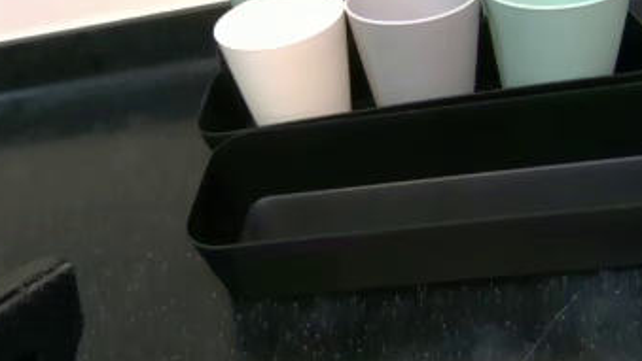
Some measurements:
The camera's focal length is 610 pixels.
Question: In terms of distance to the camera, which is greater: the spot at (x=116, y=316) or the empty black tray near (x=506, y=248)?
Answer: The spot at (x=116, y=316)

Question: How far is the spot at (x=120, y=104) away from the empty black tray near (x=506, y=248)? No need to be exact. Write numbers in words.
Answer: Thirty-three centimetres

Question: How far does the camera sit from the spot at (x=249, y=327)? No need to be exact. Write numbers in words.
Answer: Twenty-nine centimetres

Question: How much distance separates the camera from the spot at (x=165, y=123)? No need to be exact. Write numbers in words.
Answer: Forty-four centimetres

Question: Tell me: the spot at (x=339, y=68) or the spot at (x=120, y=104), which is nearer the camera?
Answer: The spot at (x=339, y=68)

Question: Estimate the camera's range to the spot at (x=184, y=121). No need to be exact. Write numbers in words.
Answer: Forty-four centimetres

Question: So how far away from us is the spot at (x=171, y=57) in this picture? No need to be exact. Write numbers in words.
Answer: Fifty-one centimetres

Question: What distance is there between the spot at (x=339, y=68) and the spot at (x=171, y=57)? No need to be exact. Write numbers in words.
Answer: Twenty-two centimetres

